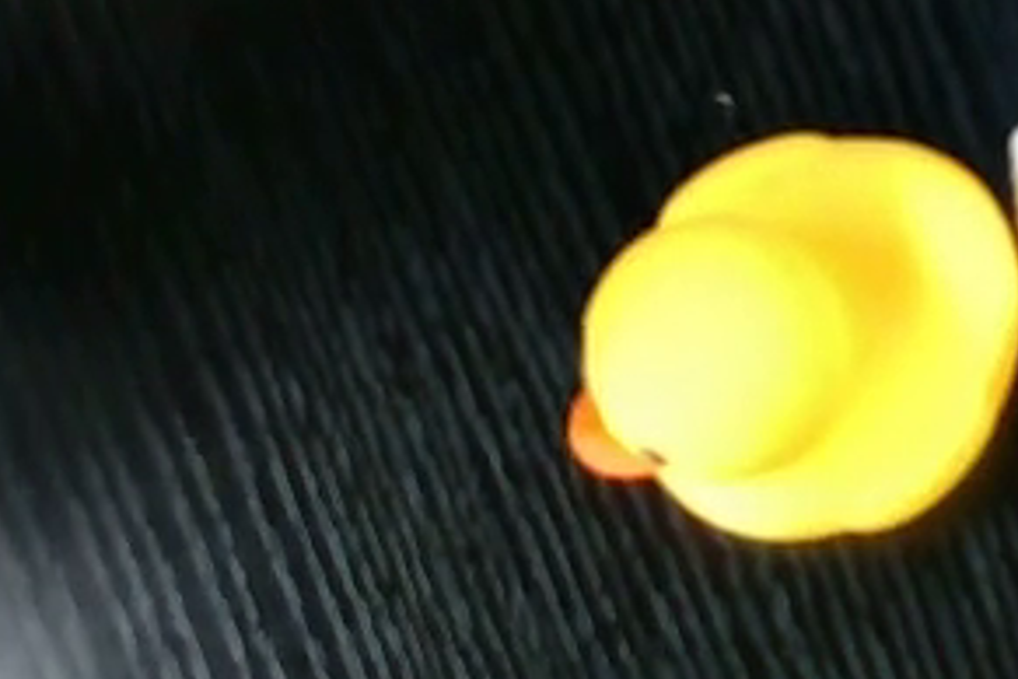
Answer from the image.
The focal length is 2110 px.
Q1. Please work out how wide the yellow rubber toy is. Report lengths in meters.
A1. 0.05 m or so.

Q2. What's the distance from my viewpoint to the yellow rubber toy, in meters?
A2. Estimated at 0.23 m.

